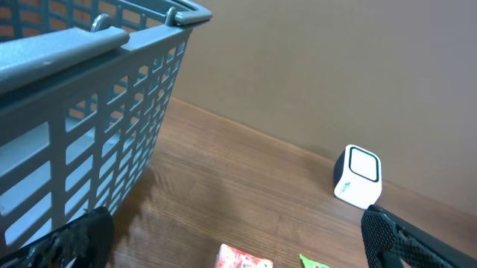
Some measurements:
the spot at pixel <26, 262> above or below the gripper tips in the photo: below
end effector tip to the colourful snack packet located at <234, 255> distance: 25.4 centimetres
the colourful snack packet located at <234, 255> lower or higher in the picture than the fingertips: lower
